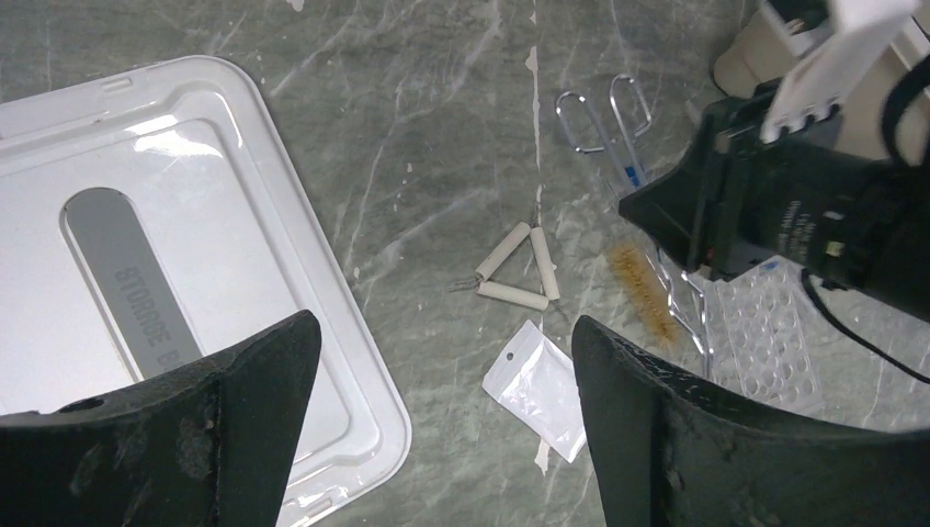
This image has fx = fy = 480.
[INFO] lateral correction for the lid: left
[INFO] L/R of the white packet w.r.t. gripper: right
[INFO] gripper approach distance the white packet (centimetres): 7.0
[INFO] the lid approach depth from fingertips (centimetres): 9.6
